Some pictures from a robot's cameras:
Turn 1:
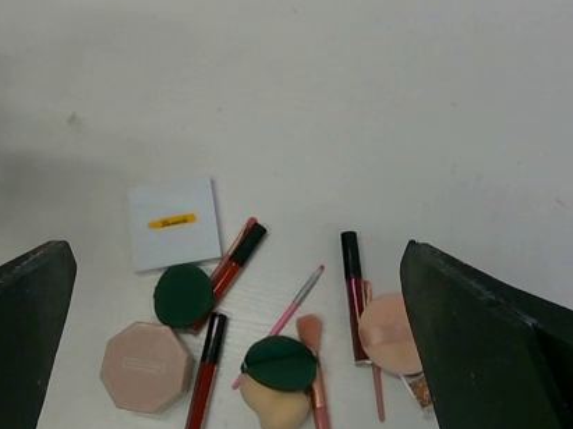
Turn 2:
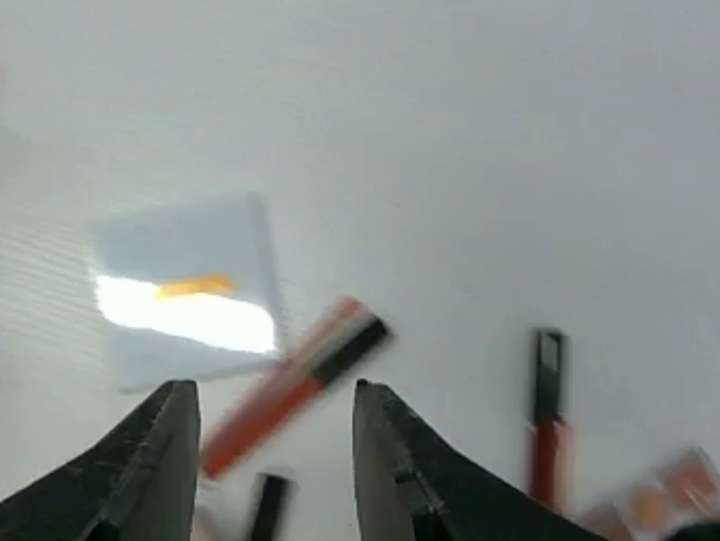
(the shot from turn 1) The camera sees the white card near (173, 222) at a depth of 0.46 metres.
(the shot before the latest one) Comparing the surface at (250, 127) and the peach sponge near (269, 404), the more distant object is the surface at (250, 127).
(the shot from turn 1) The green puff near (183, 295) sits 0.44 metres from the camera.
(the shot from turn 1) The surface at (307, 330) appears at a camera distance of 0.43 metres.
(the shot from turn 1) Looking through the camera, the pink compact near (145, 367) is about 0.41 metres away.
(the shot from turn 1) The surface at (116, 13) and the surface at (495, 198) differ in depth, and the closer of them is the surface at (495, 198).
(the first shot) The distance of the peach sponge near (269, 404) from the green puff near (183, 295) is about 0.11 metres.
